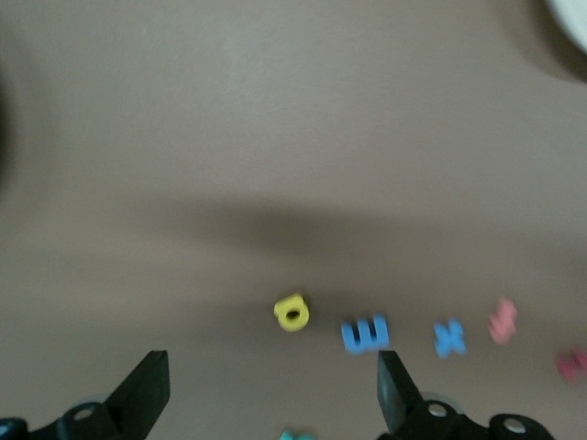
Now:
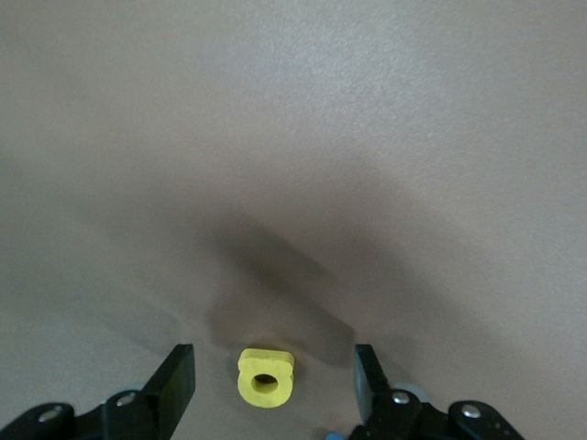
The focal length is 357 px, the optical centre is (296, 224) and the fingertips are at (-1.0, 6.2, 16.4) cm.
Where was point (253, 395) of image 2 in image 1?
[290, 324]
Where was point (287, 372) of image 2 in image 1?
[305, 307]
